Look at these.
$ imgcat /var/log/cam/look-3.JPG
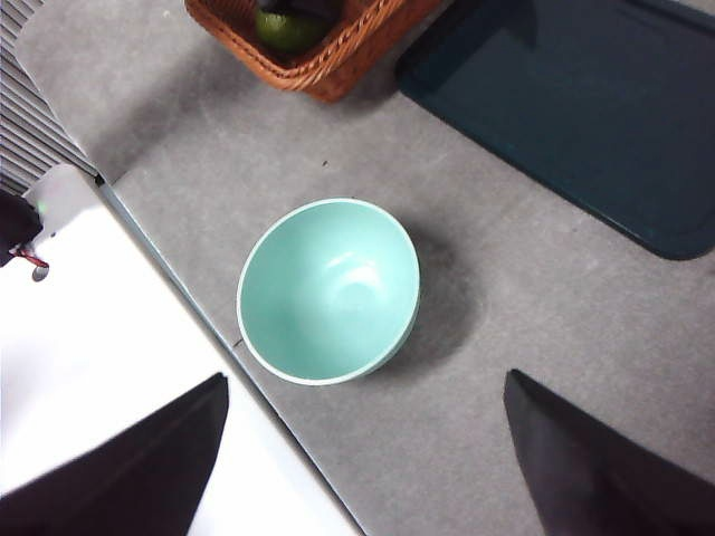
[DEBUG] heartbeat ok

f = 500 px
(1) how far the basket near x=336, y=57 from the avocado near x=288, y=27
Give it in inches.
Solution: 3.6 inches
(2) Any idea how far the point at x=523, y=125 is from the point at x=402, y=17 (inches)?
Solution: 5.3 inches
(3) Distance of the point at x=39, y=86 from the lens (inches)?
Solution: 22.6 inches
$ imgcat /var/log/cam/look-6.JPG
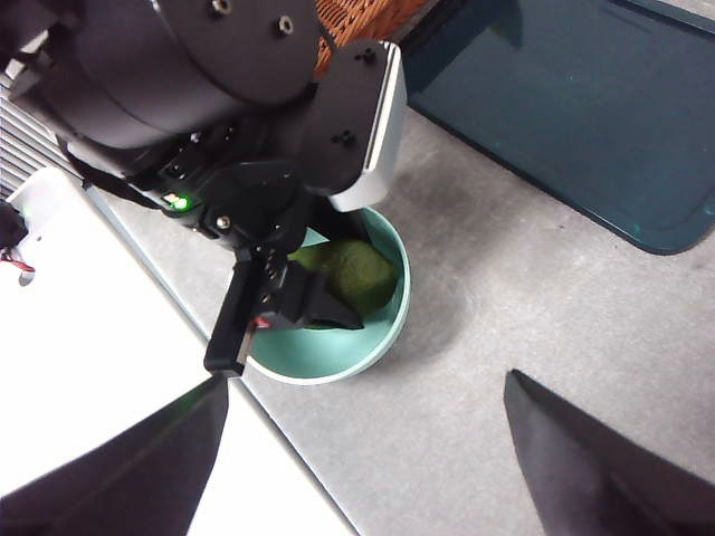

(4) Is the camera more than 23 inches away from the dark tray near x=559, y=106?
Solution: Nope
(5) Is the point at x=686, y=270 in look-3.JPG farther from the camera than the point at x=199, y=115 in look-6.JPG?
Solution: Yep
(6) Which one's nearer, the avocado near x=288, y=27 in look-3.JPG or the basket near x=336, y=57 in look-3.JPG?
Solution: The basket
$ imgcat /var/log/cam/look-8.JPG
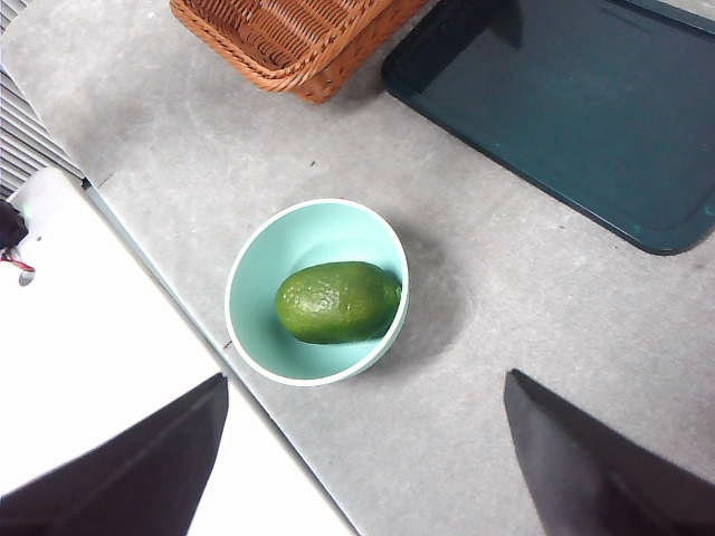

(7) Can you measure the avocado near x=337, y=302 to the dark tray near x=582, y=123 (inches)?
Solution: 8.3 inches
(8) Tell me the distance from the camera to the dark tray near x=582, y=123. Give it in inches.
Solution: 13.7 inches
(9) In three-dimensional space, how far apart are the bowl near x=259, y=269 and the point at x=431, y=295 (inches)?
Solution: 4.6 inches
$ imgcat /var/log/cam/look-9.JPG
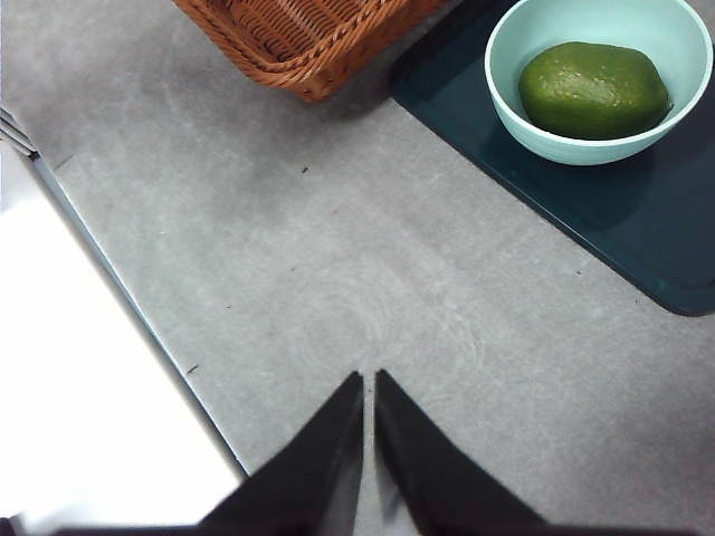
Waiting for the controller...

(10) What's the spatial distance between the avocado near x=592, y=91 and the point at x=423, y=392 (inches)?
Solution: 7.7 inches
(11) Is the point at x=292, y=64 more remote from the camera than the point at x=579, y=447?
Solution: Yep
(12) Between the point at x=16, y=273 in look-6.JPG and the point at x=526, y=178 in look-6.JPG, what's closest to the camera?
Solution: The point at x=526, y=178 in look-6.JPG
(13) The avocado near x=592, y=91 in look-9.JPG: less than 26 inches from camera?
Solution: Yep
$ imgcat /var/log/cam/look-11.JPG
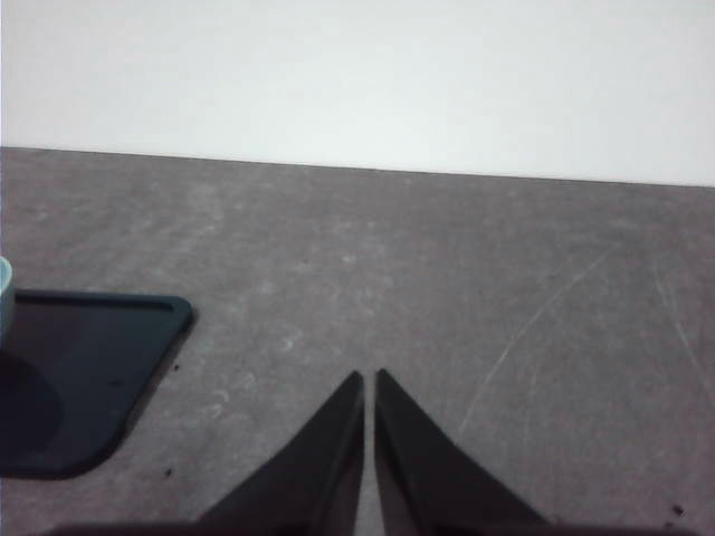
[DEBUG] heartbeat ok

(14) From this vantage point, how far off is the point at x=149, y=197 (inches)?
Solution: 22.7 inches
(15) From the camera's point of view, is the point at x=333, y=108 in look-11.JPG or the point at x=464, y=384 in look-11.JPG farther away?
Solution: The point at x=333, y=108 in look-11.JPG
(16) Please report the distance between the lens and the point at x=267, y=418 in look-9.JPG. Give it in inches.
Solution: 12.1 inches
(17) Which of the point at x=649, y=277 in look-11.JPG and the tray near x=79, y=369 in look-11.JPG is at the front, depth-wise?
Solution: The tray near x=79, y=369 in look-11.JPG
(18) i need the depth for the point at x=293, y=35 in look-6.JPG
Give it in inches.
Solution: 6.4 inches
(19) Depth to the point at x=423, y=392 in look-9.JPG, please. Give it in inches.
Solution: 11.6 inches
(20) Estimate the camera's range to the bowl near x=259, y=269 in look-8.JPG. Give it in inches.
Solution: 13.4 inches
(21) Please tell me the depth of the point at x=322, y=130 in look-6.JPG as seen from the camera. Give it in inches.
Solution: 7.6 inches
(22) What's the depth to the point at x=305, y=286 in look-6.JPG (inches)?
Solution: 10.2 inches
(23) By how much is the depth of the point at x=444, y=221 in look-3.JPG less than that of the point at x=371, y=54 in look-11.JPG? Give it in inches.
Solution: 10.4 inches
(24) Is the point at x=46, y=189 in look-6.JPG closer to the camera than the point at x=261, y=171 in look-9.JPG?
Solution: Nope
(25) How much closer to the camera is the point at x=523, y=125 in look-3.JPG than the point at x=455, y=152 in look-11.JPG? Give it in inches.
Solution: 12.2 inches
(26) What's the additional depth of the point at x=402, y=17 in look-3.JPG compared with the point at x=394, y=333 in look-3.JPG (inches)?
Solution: 2.9 inches
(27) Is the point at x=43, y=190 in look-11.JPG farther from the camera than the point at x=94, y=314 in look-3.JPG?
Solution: Yep
